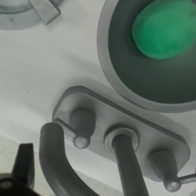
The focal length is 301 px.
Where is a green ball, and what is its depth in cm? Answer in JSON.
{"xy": [167, 28], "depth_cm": 30.3}
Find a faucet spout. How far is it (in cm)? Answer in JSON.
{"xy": [67, 181], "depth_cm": 19.2}
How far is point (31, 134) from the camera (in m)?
0.365
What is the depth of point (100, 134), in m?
0.341
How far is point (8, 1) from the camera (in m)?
0.301
